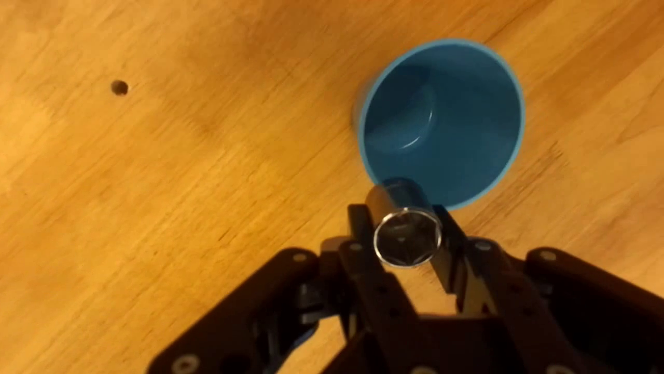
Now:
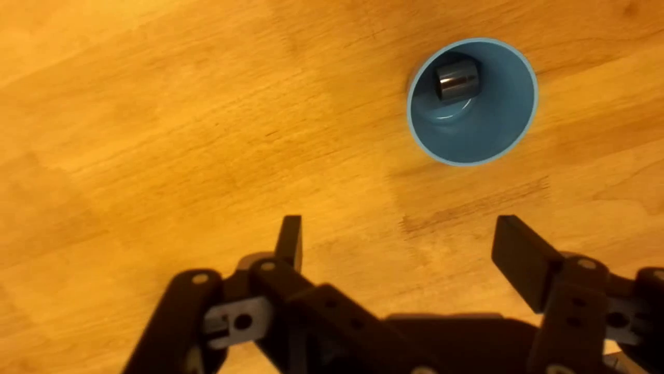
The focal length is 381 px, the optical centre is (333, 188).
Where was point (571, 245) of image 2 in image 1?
[618, 205]
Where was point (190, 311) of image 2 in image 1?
on the gripper
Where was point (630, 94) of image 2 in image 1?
[606, 12]
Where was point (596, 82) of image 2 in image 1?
[563, 16]
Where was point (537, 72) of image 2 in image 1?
[493, 36]
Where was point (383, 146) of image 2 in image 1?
[359, 191]
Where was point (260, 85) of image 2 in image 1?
[186, 187]
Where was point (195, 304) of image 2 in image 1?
on the gripper
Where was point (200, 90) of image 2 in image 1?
[118, 223]
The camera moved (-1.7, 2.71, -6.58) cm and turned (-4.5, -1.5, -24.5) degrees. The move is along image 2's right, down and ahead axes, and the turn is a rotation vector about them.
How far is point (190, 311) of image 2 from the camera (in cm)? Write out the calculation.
In image 1: it moves with the camera, so can't triangulate
Depth ~ 9.4 cm
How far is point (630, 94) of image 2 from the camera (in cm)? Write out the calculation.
In image 1: (606, 12)
Lens distortion: small
Without the rotation = (606, 12) rotated by (4.5, 1.5, 24.5) degrees = (687, 111)
Shift in x = 687 - 630 = 57 px
Pixels from centre = 687 - 333 = 354 px
Depth = (focal length * move right - pixels from centre * move ahead) / shift = (381 * (-1.7) - 354 * (-6.58)) / 57 = (-647.7 - (-2329.32)) / 57 = 1681.62 / 57 = 29.5 cm
